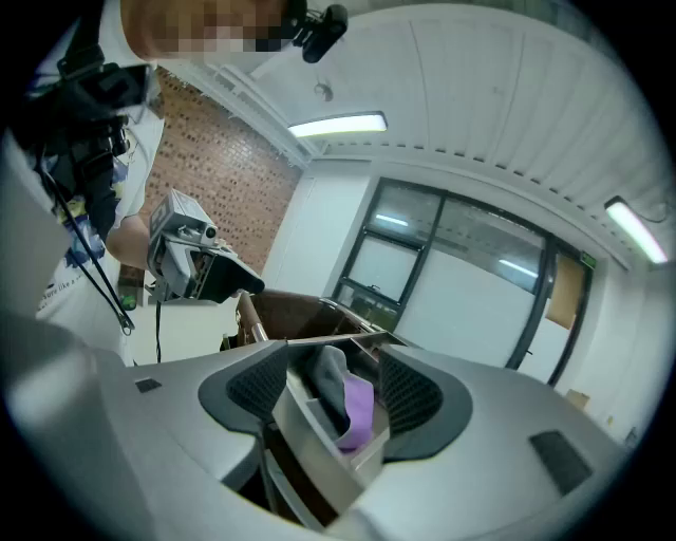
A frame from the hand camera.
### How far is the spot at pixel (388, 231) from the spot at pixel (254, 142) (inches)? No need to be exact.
About 92 inches

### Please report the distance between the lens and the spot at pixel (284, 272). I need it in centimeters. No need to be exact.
About 254 centimeters

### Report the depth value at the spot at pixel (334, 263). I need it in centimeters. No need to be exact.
About 213 centimeters

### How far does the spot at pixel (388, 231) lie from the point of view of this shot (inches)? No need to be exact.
About 84 inches

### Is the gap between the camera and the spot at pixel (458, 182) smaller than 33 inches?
Nope

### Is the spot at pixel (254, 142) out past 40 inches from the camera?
Yep

